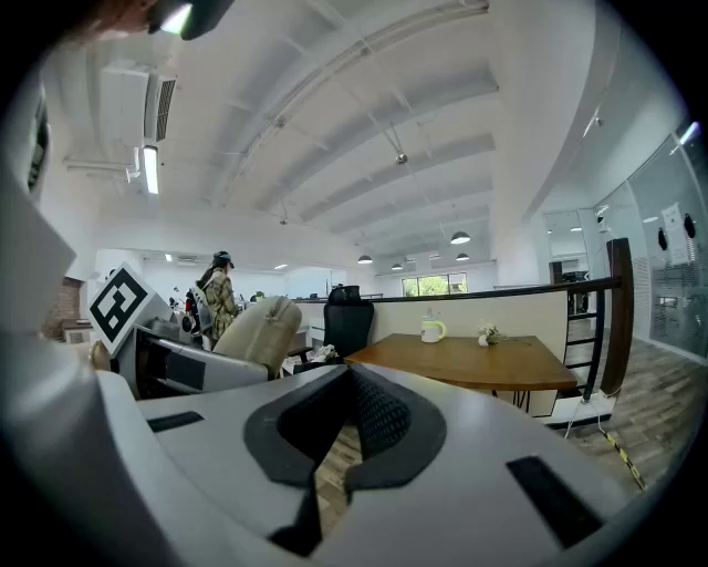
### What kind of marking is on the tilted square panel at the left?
A black and white block pattern, like a fiducial marker

### How far into the scene is the spot at (x=488, y=173), counting from the camera, in centimetres? Digits only.
280

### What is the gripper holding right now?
The gripper isn't holding anything; the space between its dark fingers is empty.

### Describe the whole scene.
This is a wide fisheye view of a bright, open office with a white beamed ceiling and hanging lamps. A wooden table with a mug and a small flower arrangement stands near a low partition, and a person in a cap stands on the left near some chairs. Glass walls and a wood-look floor are on the right.

### Between the spot at (x=254, y=162) and the white mug @ (x=431, y=331), how far is it, in centimetres? Digits only.
347

### Give me the depth of the white mug @ (x=431, y=331). (in centimetres) Digits only.
95

### Which one's nearer, the spot at (x=395, y=282) or the spot at (x=360, y=144)?
spot at (x=360, y=144)

